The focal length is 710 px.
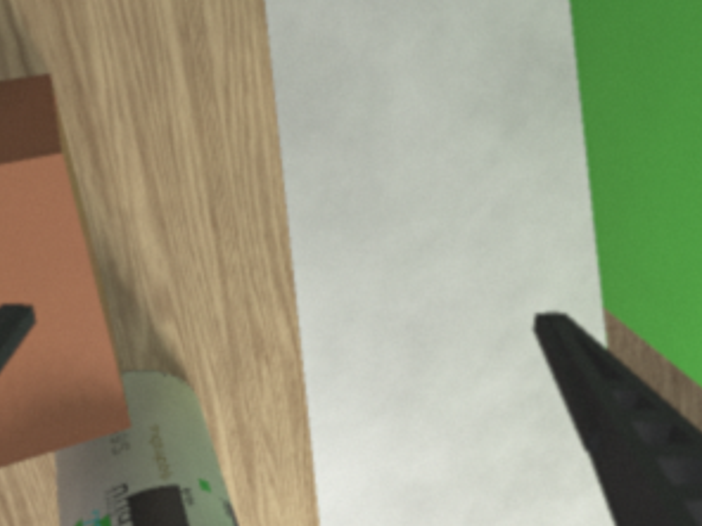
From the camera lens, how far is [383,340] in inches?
14.94

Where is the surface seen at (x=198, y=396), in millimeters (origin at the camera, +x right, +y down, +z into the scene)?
(-74, 64, 349)

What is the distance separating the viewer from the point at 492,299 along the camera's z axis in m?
0.397

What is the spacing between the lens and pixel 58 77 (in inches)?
9.82

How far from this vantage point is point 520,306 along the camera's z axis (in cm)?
40.9

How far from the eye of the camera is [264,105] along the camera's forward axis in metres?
0.286

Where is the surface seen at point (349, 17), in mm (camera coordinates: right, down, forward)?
(0, -99, 281)

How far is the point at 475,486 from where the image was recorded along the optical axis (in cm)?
47.8

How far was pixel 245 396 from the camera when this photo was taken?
0.361 meters

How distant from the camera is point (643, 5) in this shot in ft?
2.125

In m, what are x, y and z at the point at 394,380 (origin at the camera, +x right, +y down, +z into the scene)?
(0.024, 0.064, 0.398)

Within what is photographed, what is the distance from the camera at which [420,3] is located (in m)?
0.290
